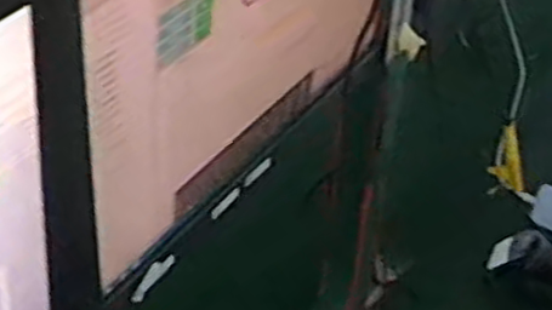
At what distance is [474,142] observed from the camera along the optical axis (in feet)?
3.387

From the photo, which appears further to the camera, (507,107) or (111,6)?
(507,107)

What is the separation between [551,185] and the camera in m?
1.099

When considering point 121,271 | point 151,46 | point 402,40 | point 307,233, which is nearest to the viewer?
point 151,46

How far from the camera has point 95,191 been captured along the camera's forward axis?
0.452 metres

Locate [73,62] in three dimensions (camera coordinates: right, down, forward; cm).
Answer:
(-9.4, -4.3, 37.5)

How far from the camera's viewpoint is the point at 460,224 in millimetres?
1028

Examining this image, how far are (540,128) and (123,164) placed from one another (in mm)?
819

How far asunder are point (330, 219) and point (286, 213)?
0.166 feet

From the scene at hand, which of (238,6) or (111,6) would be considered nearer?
(111,6)

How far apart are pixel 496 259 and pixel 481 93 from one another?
201mm

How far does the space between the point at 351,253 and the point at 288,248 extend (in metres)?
0.075

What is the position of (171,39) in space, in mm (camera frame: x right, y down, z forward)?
(-56, -63, 441)

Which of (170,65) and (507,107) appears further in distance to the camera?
(507,107)

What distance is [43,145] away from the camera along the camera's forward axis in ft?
1.286

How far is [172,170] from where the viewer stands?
0.532 m

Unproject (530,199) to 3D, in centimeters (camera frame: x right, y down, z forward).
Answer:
(32.5, 5.6, 108.5)

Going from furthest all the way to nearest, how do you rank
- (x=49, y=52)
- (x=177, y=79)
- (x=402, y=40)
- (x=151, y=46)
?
1. (x=402, y=40)
2. (x=177, y=79)
3. (x=151, y=46)
4. (x=49, y=52)

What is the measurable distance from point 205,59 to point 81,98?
11.7 centimetres

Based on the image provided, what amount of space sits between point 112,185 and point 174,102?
0.063m

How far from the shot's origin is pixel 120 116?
0.435 metres

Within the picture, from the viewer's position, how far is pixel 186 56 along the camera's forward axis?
1.540 feet

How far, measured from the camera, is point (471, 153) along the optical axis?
1035 mm
